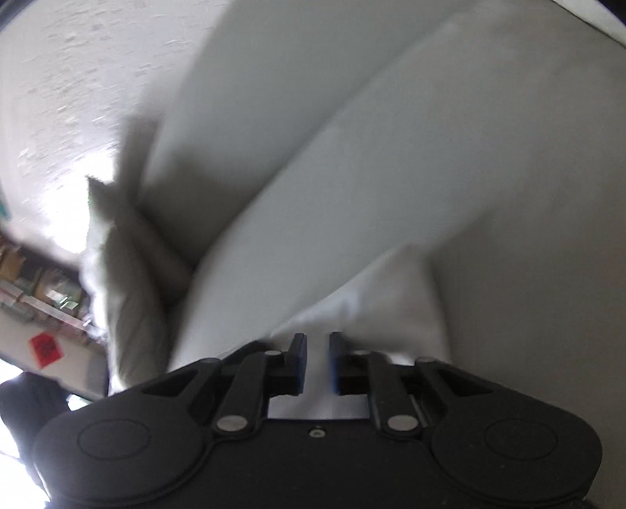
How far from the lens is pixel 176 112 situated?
443mm

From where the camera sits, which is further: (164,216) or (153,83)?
(164,216)

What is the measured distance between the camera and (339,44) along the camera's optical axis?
0.283m

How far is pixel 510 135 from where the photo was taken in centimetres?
12.4

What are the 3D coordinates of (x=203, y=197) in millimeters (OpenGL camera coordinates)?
(-246, 159, -557)

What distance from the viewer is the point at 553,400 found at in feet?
0.219

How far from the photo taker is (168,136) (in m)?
0.485

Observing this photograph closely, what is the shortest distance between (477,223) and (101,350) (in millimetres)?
3238

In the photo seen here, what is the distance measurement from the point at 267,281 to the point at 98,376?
10.245ft

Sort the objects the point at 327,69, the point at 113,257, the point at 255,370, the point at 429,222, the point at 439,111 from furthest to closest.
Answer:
1. the point at 113,257
2. the point at 327,69
3. the point at 439,111
4. the point at 429,222
5. the point at 255,370

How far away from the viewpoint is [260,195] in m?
0.423

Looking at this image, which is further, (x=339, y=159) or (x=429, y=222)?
(x=339, y=159)

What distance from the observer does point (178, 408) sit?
0.058m

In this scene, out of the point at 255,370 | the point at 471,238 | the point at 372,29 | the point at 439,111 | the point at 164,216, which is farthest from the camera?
the point at 164,216

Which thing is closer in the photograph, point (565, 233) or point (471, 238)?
point (565, 233)

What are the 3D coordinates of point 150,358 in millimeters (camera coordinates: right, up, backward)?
(-399, -194, -572)

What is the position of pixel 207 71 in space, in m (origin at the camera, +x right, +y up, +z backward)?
(-0.188, 0.332, -0.365)

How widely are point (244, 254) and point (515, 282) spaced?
0.337 metres

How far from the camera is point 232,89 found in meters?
0.376

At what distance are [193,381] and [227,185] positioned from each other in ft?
1.650

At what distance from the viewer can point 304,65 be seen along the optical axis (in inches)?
12.49

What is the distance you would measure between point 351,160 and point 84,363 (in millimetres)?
3261

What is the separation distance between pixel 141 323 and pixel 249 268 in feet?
1.405
